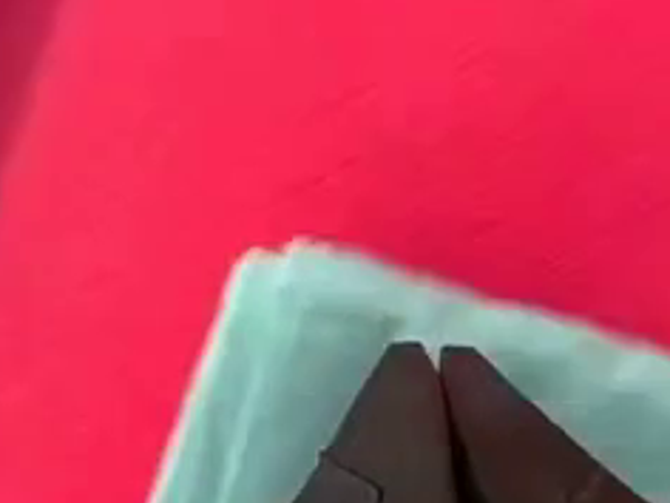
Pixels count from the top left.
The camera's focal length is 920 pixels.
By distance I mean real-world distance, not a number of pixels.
- Tell me how far it is between point 620,197 and point 532,379. Tell me briefly.
- About 3.0 centimetres apart.
- If you stretched a string from point 4,345 straight to point 200,98, how long would it be? Tell me briefly.
- About 4.7 centimetres apart.
- Estimate the true distance between point 325,274 and point 262,72. Tell me briefly.
- Around 3.2 centimetres.
- How far away does point 532,379 sit from the point where this was shot? Tell me briefly.
- That's 12.3 centimetres.
